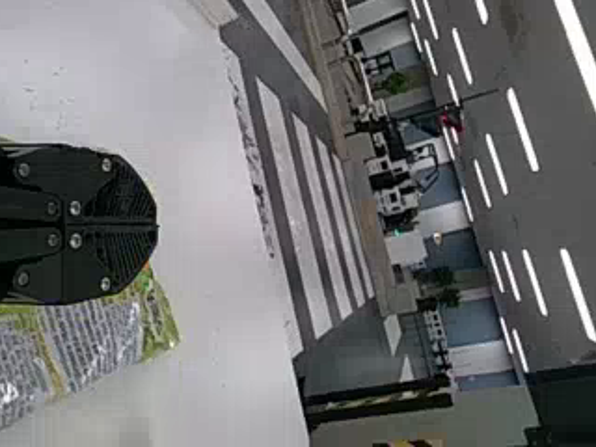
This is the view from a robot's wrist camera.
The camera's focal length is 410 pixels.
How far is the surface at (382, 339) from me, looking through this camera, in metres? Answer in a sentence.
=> The z-distance from the camera to the surface at (382, 339) is 6.011 m.
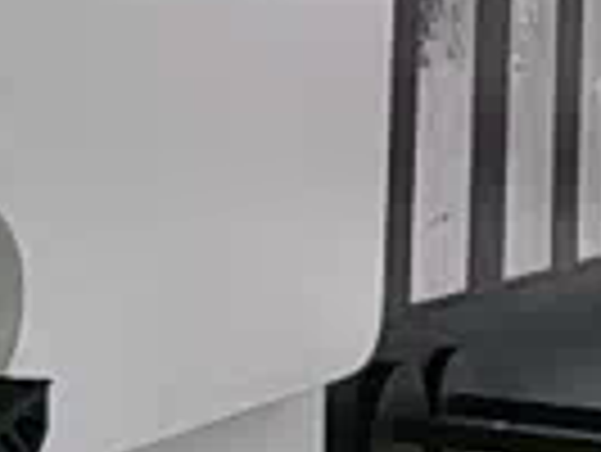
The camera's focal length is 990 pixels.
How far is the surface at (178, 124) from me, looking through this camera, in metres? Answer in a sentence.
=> The z-distance from the camera to the surface at (178, 124) is 0.460 m.
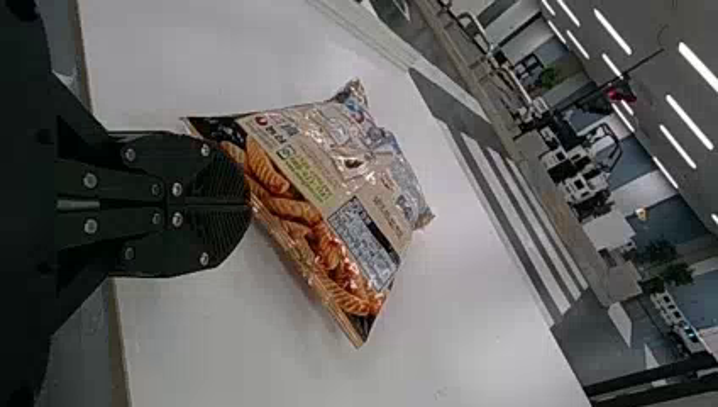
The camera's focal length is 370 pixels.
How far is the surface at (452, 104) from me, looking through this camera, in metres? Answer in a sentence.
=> The z-distance from the camera to the surface at (452, 104) is 4.899 m.
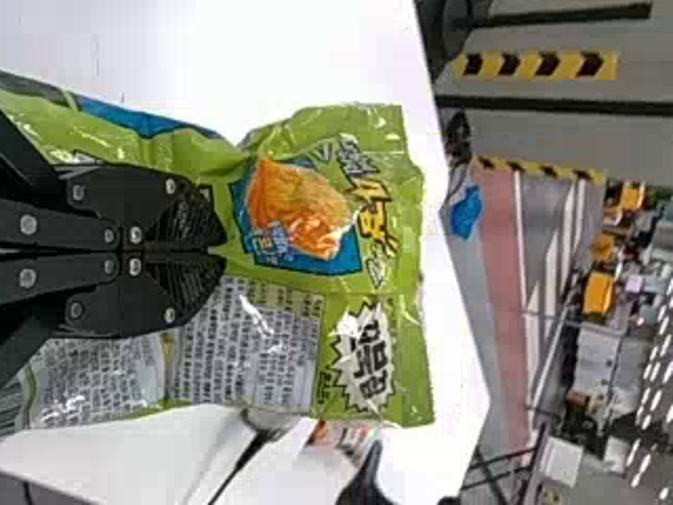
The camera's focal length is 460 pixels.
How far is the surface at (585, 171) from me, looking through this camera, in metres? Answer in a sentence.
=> The z-distance from the camera to the surface at (585, 171) is 2.407 m.
